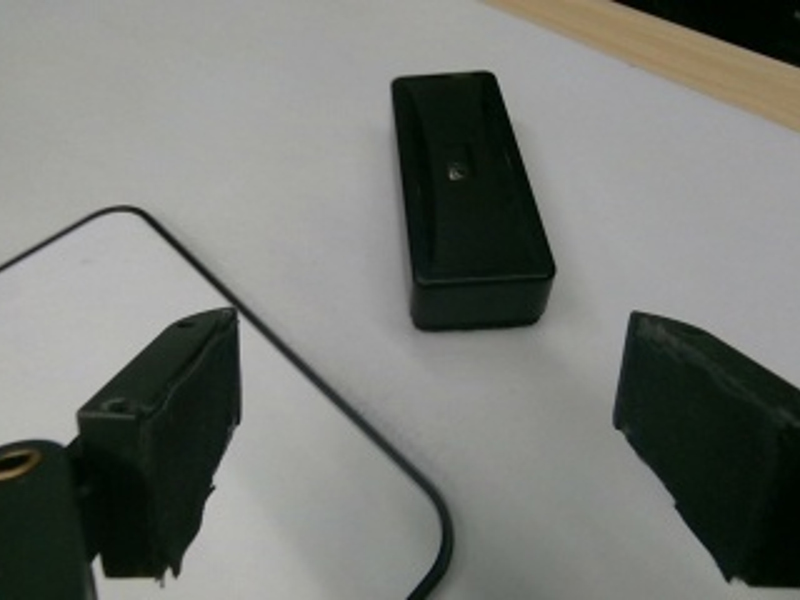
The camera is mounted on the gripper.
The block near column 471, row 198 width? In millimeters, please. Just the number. 48
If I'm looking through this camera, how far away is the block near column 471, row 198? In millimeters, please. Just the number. 204
